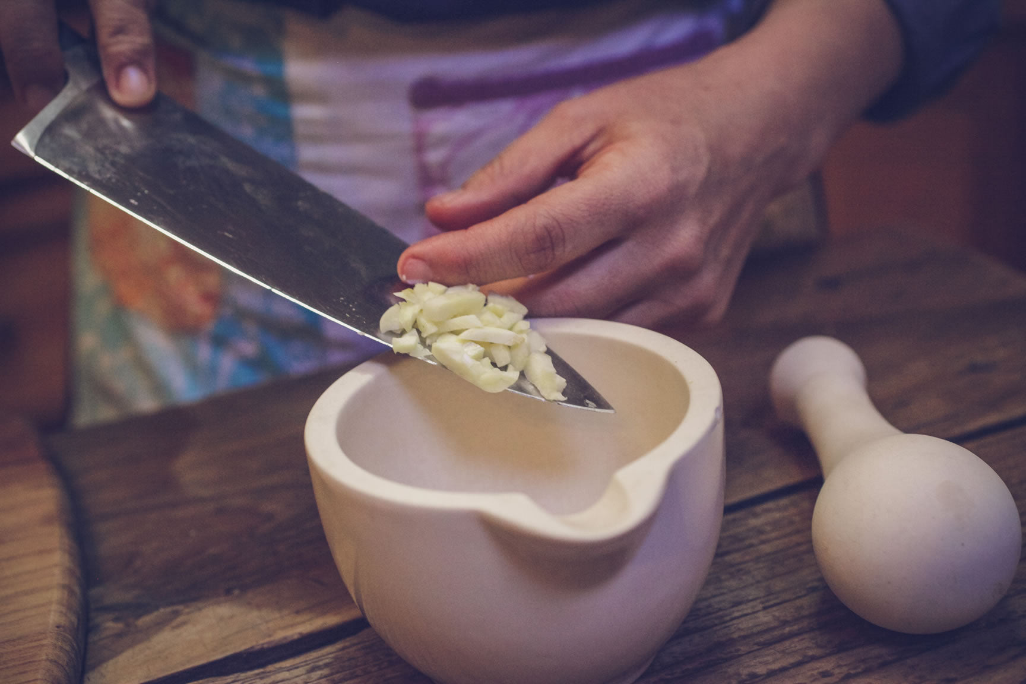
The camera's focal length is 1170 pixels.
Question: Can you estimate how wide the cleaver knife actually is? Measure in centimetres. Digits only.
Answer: 4

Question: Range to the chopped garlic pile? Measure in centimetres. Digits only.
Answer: 37

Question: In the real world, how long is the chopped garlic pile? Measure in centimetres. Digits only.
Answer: 6

